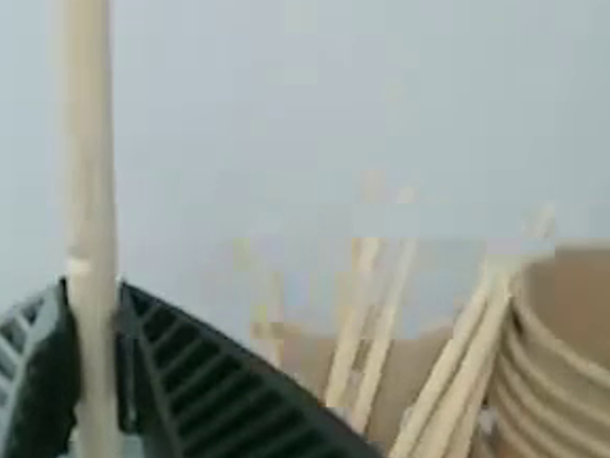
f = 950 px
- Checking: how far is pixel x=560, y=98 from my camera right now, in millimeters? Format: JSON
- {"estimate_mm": 448}
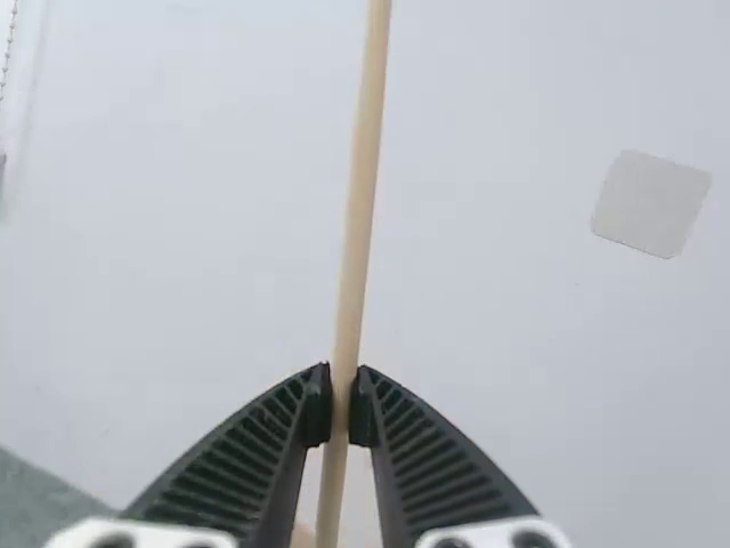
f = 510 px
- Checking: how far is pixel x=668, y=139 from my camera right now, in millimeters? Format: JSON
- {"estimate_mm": 332}
